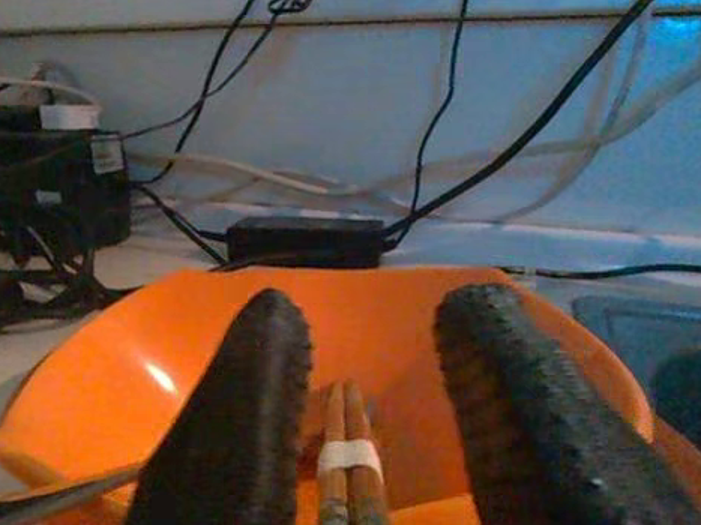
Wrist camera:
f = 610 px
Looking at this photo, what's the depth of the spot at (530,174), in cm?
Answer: 48.1 cm.
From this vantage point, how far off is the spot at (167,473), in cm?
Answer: 6.0 cm.
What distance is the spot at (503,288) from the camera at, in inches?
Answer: 3.9 in.
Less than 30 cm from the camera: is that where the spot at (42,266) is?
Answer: No.
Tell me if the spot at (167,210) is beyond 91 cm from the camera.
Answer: No.
